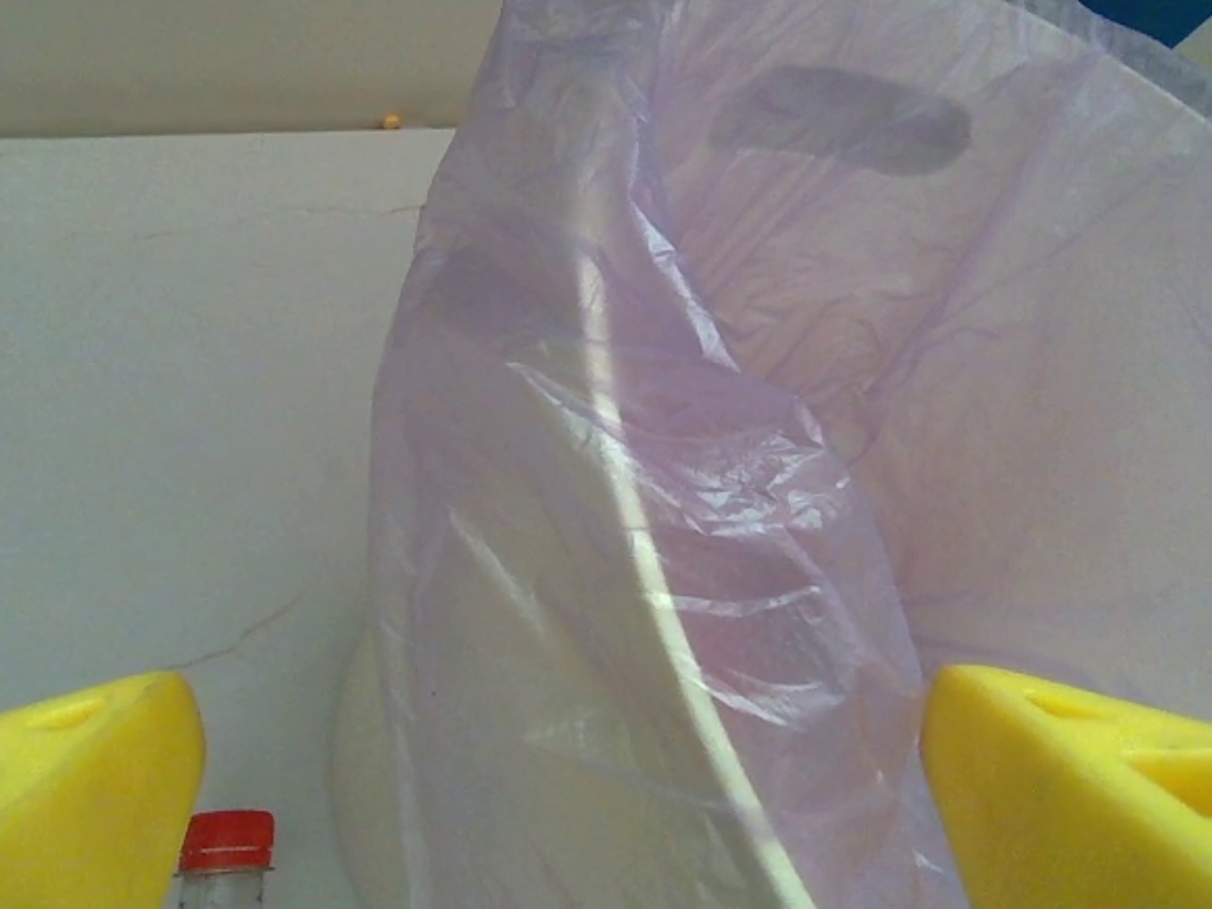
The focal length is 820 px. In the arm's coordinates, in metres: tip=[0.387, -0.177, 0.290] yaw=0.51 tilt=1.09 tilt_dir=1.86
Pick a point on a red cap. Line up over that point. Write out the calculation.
Red cap: pixel (228, 843)
Going straight down, the gripper lands at: (281, 883)
Gap right in the image ≈ -0.023 m
Gap up in the image ≈ 0.010 m
Image right, in the arm's axes = (cos(yaw), sin(yaw)) = (cos(0.51), sin(0.51)) = (0.873, 0.488)
Image up, in the arm's axes = (-sin(yaw), cos(yaw)) = (-0.488, 0.873)
Move = gap right · image right + gap up · image up = -0.023 · (0.873, 0.488) + 0.010 · (-0.488, 0.873) = (-0.025, -0.002) m
Goal = tip + move = (0.387, -0.177) + (-0.025, -0.002) = (0.362, -0.179) m
Length of the move = √((-0.025)² + (-0.002)²) = 0.025 m
Lined up already (within 0.02 m)? 0.025 ≥ 0.02, so no
